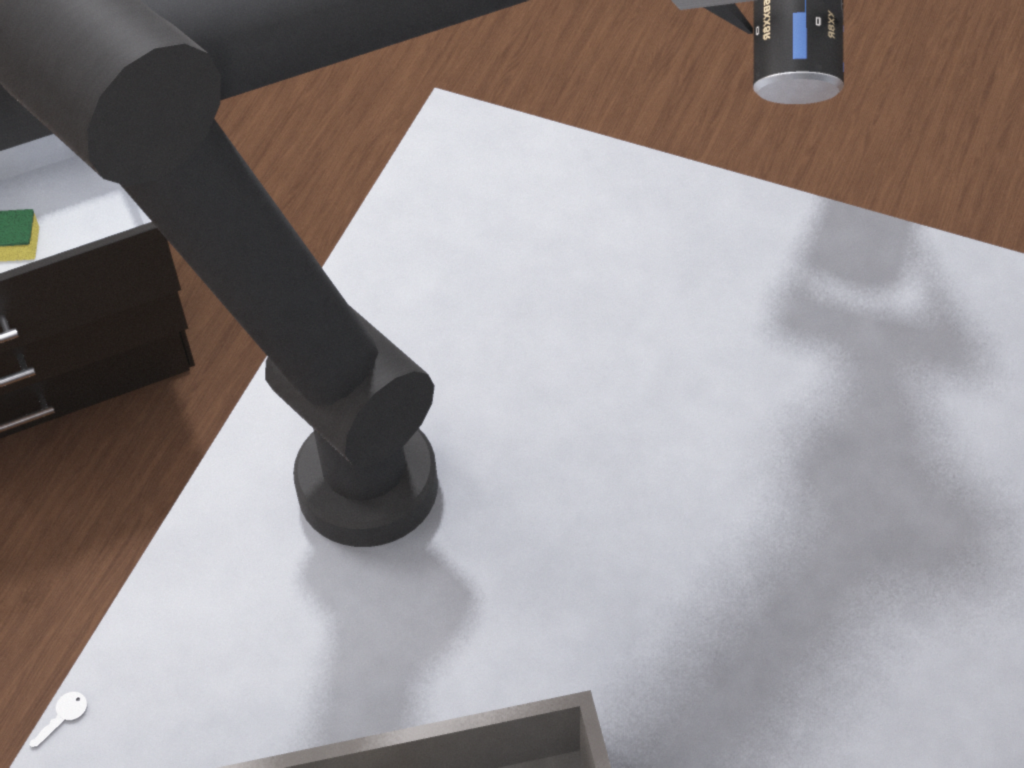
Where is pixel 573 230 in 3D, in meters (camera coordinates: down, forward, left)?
(-0.137, 1.620, -0.055)

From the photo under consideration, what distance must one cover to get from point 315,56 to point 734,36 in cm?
207.6

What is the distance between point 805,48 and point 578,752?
592 millimetres

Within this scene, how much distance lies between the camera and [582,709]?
126.0 centimetres

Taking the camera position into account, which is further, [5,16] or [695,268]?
[695,268]

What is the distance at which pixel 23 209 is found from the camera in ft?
7.39

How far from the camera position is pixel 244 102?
296.6cm

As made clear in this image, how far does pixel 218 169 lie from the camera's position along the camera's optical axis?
3.439 feet

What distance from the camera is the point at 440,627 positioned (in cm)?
138.7

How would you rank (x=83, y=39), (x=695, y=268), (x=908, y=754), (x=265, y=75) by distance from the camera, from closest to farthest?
(x=83, y=39) < (x=265, y=75) < (x=908, y=754) < (x=695, y=268)

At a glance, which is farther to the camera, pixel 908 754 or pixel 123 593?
pixel 123 593

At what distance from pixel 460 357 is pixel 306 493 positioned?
0.20m

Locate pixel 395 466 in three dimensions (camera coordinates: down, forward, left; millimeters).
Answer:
(64, 1404, 90)

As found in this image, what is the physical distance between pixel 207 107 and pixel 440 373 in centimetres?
57.3

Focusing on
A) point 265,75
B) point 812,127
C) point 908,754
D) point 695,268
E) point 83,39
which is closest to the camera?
point 83,39

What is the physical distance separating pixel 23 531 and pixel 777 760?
145.9 centimetres

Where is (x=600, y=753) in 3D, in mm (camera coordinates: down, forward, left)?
(253, 1240, -61)

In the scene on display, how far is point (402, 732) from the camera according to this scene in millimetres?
1254

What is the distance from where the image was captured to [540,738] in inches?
50.78

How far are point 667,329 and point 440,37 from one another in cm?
160.5

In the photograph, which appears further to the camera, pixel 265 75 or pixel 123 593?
pixel 123 593

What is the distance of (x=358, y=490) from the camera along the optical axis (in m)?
1.41

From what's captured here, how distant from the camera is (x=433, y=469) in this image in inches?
56.46
